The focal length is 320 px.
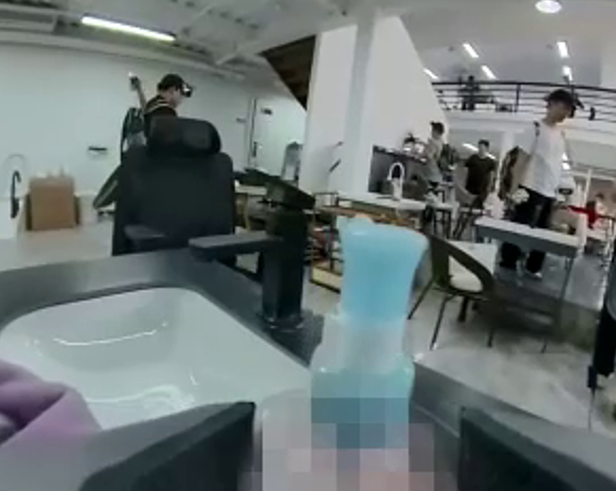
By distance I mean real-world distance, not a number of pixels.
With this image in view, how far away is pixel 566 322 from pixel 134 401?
2.47 meters

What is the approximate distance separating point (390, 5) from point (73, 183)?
4.29 metres

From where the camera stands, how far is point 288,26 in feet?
11.52

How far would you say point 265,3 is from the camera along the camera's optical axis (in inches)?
129.98

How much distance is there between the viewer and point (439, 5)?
2228 mm

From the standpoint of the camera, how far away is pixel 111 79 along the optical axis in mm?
4221

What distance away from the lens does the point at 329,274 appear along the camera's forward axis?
2.62 m

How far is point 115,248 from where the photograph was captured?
4.366 feet

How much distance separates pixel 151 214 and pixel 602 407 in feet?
7.85

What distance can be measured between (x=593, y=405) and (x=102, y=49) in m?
6.27

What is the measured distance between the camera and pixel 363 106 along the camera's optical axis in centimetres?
289.8

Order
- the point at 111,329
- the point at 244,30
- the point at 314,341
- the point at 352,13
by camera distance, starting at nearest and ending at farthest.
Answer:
1. the point at 314,341
2. the point at 111,329
3. the point at 352,13
4. the point at 244,30

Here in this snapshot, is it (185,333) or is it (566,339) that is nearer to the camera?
(185,333)

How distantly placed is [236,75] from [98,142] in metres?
2.40

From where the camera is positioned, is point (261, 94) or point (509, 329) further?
point (261, 94)

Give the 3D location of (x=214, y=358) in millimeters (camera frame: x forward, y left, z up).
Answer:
(460, 141, -167)

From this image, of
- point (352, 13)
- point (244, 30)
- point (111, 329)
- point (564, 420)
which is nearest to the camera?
point (111, 329)

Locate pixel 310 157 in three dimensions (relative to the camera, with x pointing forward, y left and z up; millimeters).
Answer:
(3800, -13, 1060)

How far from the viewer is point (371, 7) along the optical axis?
266.0 cm

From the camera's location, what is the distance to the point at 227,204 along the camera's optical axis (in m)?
1.55

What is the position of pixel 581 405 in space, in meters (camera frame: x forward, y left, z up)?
(1.187, -1.388, -0.840)

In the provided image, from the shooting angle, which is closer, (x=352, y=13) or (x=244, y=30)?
(x=352, y=13)

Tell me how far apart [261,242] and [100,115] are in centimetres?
536.5
